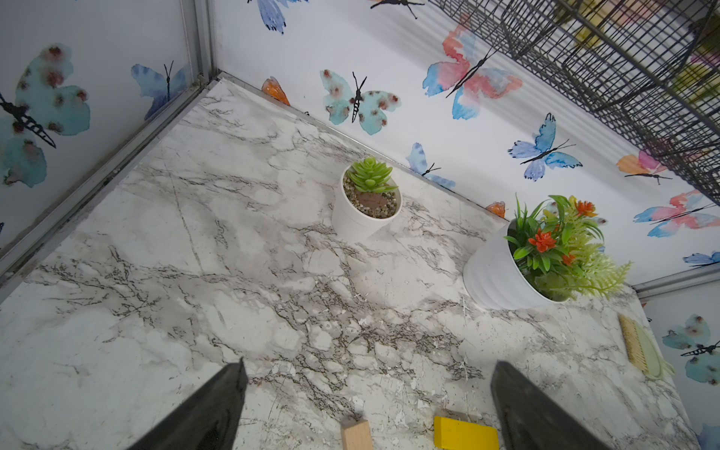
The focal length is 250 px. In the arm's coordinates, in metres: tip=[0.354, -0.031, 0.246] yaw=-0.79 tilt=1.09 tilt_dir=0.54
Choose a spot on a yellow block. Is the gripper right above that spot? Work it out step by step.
Yellow block: at (458, 435)
Where the gripper would land: (276, 393)
Gap right in the picture ≈ 0.226 m
Gap up in the picture ≈ -0.042 m
Picture right, in the arm's axes = (cos(yaw), sin(yaw)) = (cos(-0.79), sin(-0.79)) = (0.704, -0.710)
Picture up, in the arm's axes = (-sin(yaw), cos(yaw)) = (0.710, 0.704)
Move = gap right * picture right + gap up * picture up = 0.226 * (0.704, -0.710) + (-0.042) * (0.710, 0.704) = (0.129, -0.190) m
New position = tip + move = (0.354, -0.031) + (0.129, -0.190) = (0.483, -0.221) m
Length of the move = sqrt(0.129^2 + (-0.190)^2) = 0.230 m
Lined up (within 0.02 m)? 0.230 >= 0.02, so no
